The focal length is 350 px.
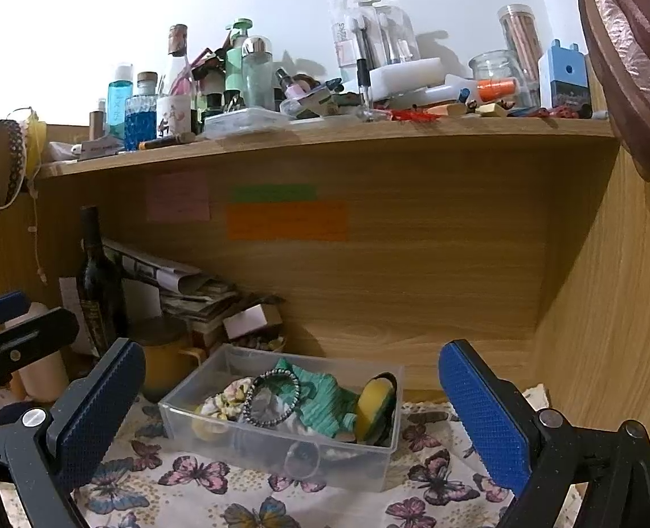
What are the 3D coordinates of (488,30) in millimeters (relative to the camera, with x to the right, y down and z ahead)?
(266, -355, 416)

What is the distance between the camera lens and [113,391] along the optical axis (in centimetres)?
8.2

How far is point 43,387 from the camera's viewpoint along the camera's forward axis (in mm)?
385

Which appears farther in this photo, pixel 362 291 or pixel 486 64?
pixel 362 291

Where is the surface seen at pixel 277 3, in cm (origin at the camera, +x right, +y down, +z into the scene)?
(-7.1, -44.2, 47.5)

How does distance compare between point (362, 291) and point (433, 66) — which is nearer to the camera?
point (433, 66)

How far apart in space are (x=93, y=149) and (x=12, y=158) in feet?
0.456

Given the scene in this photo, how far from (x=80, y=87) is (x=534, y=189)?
3.090ft

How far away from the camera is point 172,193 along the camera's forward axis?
1.931 feet

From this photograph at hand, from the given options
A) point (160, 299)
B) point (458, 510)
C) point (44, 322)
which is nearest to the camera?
point (44, 322)

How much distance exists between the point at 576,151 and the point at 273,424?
465 mm

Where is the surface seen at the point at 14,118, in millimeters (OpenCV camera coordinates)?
(-467, -218, 342)

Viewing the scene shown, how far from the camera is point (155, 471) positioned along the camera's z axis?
31.9 centimetres

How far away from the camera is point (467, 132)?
26.8 cm

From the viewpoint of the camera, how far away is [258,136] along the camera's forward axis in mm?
310

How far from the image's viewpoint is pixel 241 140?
314 millimetres

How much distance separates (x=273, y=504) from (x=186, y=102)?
0.457m

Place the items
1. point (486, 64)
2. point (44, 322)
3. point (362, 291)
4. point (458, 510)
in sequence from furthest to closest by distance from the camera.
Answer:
point (362, 291), point (486, 64), point (458, 510), point (44, 322)

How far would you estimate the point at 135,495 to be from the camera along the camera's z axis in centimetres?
27.5

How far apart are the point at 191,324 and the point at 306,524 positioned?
1.150ft

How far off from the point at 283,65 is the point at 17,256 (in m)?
0.529

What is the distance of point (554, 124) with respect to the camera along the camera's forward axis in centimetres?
24.3

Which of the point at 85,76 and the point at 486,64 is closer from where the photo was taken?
the point at 486,64
